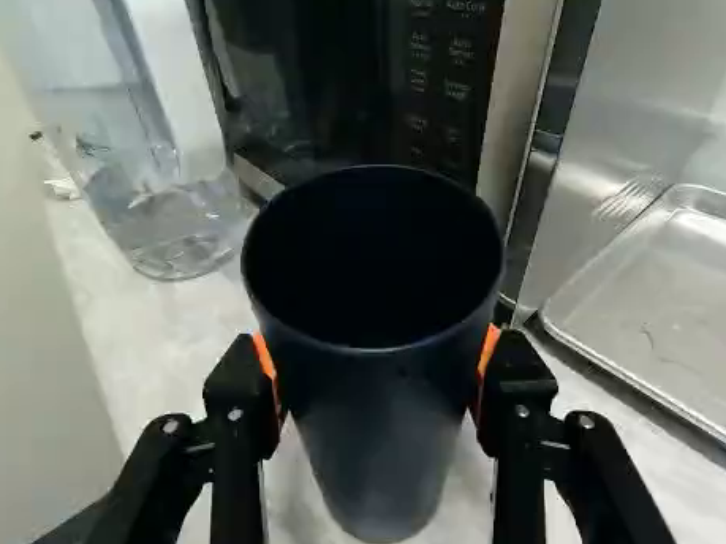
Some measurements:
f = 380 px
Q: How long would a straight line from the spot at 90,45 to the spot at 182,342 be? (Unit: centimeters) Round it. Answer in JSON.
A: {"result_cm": 21}
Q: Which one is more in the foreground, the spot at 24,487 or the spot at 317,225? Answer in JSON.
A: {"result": "spot at 317,225"}
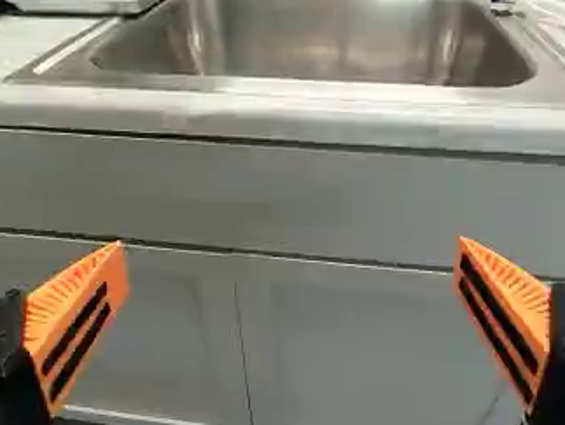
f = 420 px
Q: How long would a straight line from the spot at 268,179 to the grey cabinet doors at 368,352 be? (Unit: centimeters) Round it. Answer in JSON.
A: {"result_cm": 33}
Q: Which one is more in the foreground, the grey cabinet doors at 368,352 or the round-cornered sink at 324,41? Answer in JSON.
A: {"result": "grey cabinet doors"}
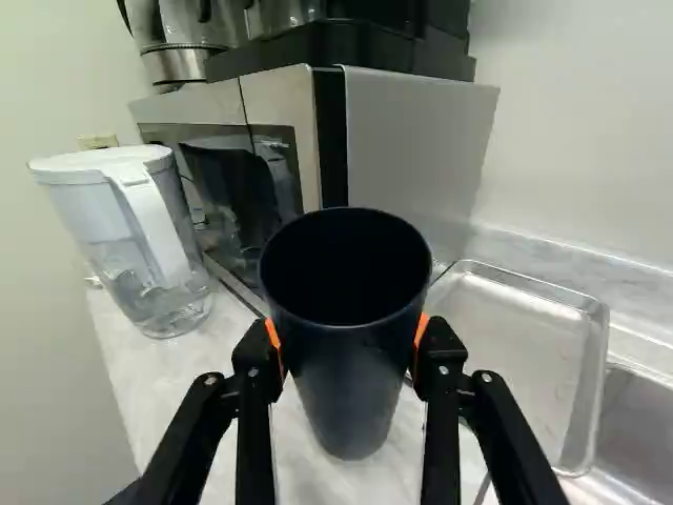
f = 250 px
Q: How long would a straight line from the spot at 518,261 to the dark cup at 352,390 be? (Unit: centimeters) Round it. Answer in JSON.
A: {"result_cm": 50}
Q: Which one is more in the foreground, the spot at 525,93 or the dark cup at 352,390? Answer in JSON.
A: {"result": "dark cup at 352,390"}
